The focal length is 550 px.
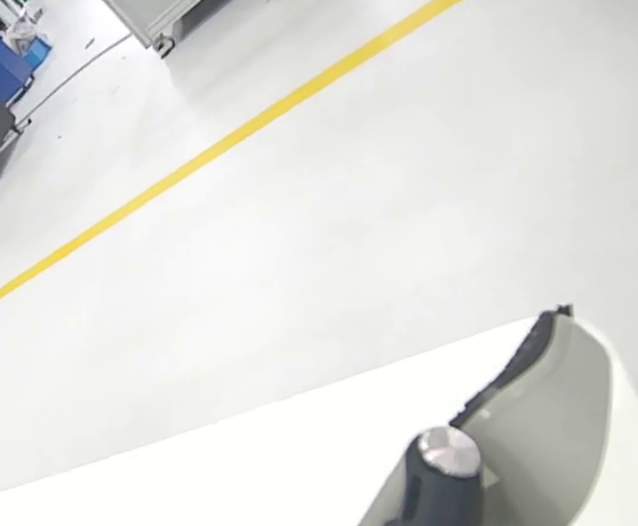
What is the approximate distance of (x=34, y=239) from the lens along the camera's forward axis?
7.320 ft

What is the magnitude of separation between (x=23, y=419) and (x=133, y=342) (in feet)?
1.409

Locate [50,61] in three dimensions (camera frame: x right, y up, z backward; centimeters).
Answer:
(-190.9, 149.6, -363.6)

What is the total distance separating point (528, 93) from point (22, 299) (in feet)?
5.936

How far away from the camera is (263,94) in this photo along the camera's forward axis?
77.71 inches

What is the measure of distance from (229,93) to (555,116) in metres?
1.255

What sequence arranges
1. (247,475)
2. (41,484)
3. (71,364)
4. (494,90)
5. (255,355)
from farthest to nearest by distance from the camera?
(71,364) → (494,90) → (255,355) → (41,484) → (247,475)

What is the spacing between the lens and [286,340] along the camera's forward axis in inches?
48.11

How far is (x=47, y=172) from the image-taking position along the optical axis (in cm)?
261.1

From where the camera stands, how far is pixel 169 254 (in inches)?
65.60

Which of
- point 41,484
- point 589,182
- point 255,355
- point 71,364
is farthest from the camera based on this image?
point 71,364

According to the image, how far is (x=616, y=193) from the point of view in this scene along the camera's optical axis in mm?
1057

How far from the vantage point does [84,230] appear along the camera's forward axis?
202.7 centimetres

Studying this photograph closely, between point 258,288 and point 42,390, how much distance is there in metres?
0.768

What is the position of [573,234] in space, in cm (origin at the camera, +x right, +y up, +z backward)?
(42.8, 4.8, -105.2)

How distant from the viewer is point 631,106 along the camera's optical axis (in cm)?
115.4

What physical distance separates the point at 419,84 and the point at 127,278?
40.72 inches

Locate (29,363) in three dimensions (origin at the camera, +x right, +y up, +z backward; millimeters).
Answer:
(-956, -333, -1645)

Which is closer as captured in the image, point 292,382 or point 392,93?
point 292,382

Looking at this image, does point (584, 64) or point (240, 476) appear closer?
point (240, 476)

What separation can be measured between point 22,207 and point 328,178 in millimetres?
1833

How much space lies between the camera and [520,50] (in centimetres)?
142.1

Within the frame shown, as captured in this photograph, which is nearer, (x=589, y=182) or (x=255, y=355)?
(x=589, y=182)
